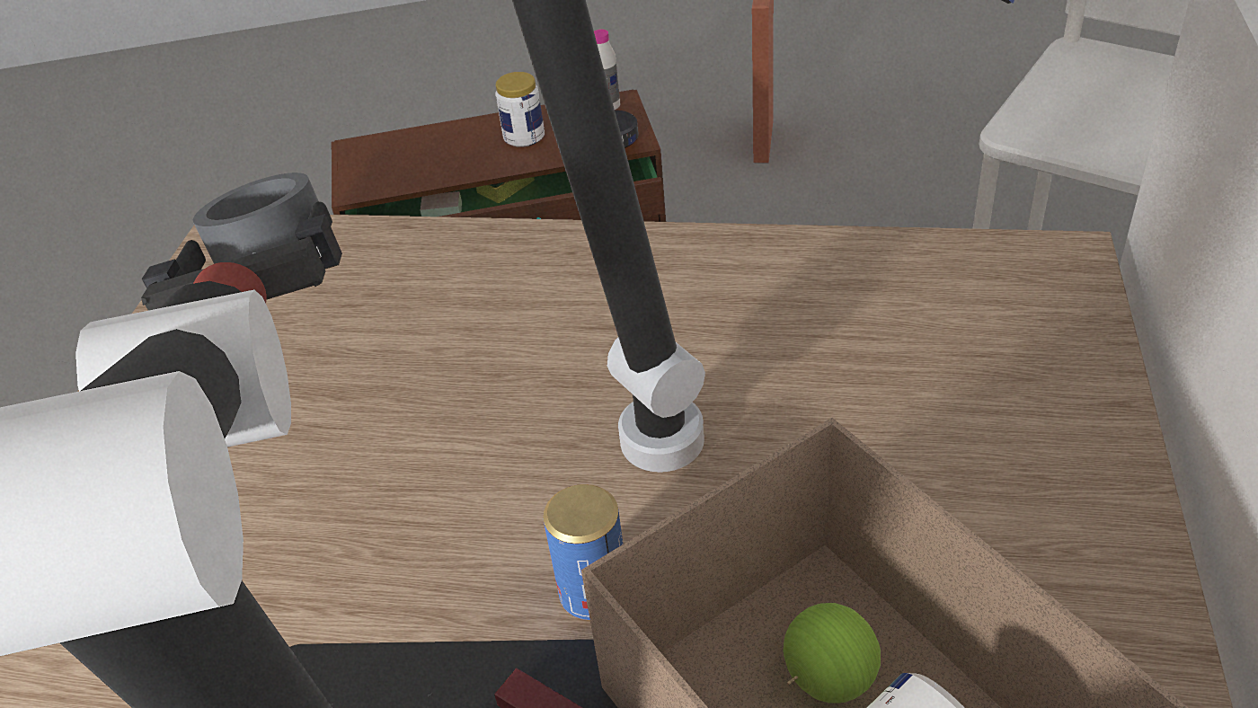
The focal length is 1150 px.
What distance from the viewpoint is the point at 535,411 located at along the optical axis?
1270 mm

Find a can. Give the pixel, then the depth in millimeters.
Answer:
(580, 538), 982 millimeters

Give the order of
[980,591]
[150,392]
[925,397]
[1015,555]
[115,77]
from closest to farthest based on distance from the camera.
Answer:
[150,392], [980,591], [1015,555], [925,397], [115,77]

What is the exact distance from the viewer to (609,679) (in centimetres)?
97.5

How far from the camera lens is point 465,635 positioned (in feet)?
3.485

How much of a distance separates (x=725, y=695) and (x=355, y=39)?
2.827 metres

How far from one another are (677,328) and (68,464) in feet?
3.228

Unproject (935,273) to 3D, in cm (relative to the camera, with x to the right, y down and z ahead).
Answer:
(37.0, -9.7, 138.8)

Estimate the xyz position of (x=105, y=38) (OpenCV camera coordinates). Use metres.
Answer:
(-1.560, -0.941, 3.432)

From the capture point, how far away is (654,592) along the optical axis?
38.04 inches

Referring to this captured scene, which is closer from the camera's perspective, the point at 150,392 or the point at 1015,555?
the point at 150,392

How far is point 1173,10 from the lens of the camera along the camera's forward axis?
2.002 meters

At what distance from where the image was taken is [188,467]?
1.413ft

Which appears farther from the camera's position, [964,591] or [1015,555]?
[1015,555]

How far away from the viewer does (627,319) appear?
1059mm

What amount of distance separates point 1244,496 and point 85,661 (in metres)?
0.932

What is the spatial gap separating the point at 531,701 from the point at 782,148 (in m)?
2.013

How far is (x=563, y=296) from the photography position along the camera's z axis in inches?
55.62
